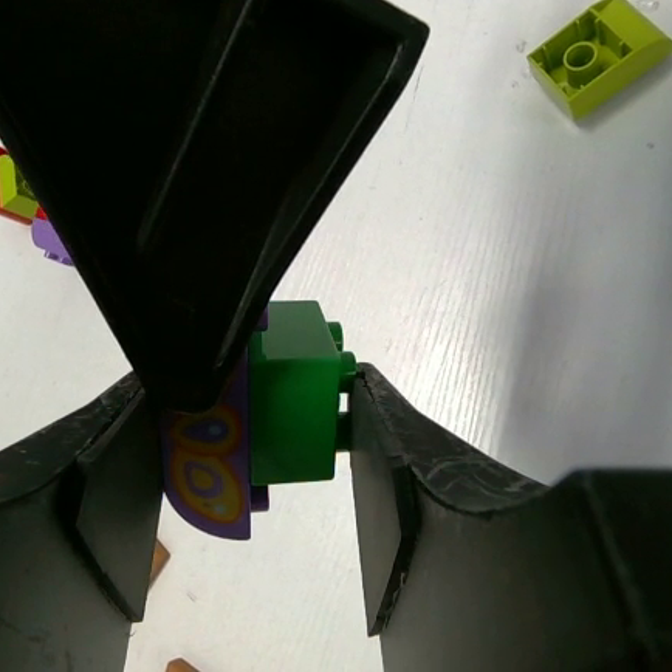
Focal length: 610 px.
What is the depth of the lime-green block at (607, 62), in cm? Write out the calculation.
Real span ≈ 3.6 cm
Edge pixels: (575, 21), (626, 87)
Span in pixels = √((626 - 575)² + (87 - 21)²) = 83 px
Depth = focal length × real span / span in pixels = 610 × 3.6 / 83 = 26.5 cm
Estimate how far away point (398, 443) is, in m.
0.091
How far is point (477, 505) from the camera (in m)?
0.062
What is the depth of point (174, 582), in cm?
33.5
